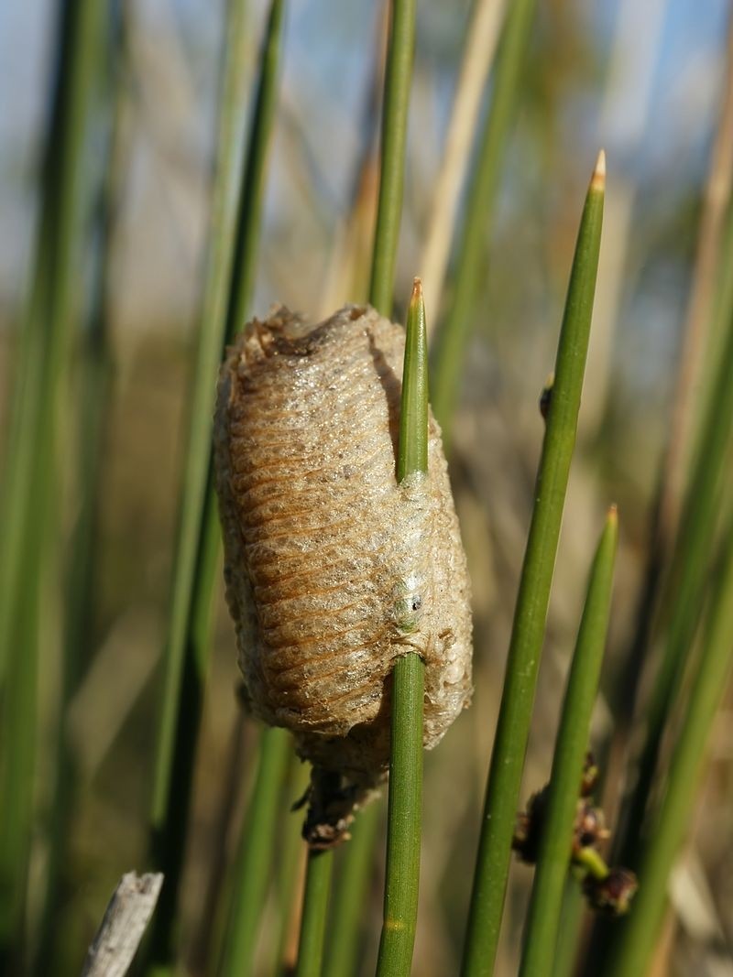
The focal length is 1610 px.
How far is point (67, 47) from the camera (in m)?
0.136
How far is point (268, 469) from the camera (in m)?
0.096
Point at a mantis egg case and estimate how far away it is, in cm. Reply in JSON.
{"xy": [336, 540], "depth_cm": 9.5}
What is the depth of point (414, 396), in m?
0.091
